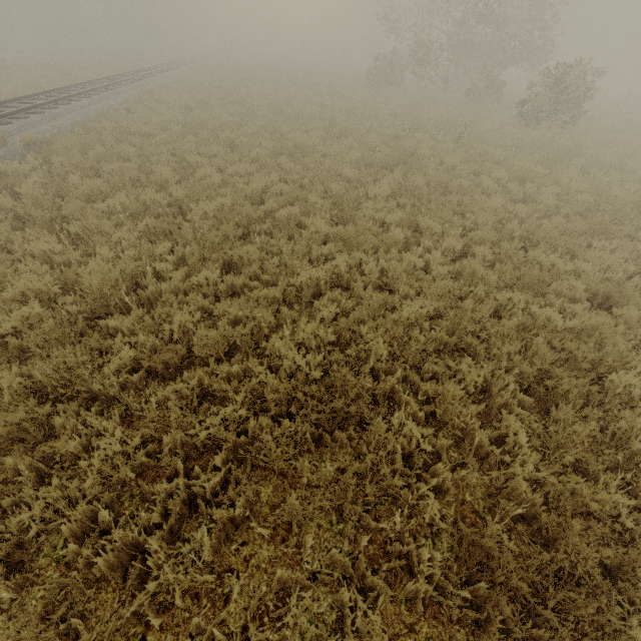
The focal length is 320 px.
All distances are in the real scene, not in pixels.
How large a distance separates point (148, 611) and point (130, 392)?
7.43 feet

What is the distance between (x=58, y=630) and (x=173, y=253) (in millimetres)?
5830

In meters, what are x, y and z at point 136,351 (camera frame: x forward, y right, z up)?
(4.33, -2.48, -0.41)

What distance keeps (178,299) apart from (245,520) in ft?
11.4

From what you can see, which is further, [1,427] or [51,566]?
[1,427]

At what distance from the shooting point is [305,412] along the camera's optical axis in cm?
347

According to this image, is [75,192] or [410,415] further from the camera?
[75,192]

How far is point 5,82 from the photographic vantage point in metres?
20.6

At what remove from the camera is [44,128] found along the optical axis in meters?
11.8

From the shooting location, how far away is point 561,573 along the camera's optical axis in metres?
2.65

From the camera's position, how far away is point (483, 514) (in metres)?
3.26

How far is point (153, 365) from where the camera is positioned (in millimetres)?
3916

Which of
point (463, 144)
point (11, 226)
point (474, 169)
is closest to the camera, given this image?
point (11, 226)

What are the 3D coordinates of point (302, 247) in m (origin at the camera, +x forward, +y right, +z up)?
(6.03, -0.33, 1.37)

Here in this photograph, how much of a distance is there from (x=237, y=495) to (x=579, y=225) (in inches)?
353

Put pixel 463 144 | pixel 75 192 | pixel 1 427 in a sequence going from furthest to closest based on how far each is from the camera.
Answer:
1. pixel 463 144
2. pixel 75 192
3. pixel 1 427

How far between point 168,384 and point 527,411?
15.6 ft

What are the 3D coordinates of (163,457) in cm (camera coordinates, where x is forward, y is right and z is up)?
(353, -173, -151)

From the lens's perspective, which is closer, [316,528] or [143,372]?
[316,528]

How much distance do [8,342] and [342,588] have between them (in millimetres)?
5046

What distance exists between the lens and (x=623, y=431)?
3.52m

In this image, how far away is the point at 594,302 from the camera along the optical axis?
6043 mm
